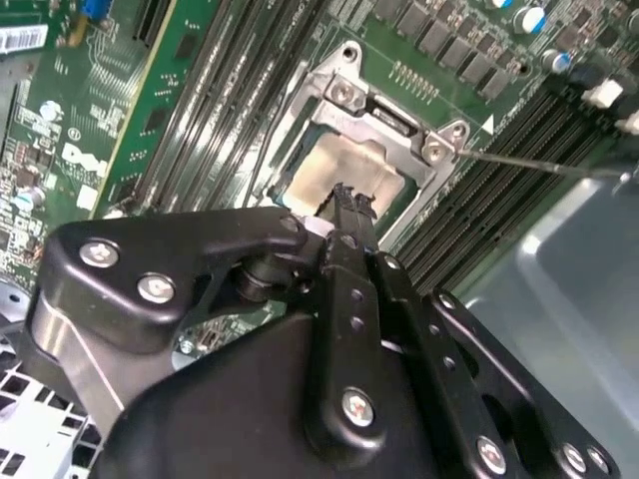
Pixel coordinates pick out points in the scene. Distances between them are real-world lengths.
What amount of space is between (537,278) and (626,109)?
0.249ft

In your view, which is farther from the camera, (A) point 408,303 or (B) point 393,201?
(B) point 393,201

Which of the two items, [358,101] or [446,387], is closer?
[446,387]

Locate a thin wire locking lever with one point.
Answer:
(529, 163)

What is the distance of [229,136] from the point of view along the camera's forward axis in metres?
0.166

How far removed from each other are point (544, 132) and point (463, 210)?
0.046 m

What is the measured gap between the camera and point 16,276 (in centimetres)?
20.7

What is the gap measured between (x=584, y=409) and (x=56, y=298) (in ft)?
0.525

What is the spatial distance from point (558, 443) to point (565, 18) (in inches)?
5.74

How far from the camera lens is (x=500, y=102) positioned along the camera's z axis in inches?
6.34

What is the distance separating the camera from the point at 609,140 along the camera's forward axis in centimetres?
16.8

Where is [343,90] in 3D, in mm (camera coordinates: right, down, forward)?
(10, -57, 153)

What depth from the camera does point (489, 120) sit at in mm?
164

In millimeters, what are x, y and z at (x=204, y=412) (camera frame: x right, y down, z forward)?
(-16, 25, 57)

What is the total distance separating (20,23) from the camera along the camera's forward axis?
0.110m

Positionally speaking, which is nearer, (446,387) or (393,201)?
(446,387)

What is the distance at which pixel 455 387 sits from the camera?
77mm

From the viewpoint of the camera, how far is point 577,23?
0.477ft
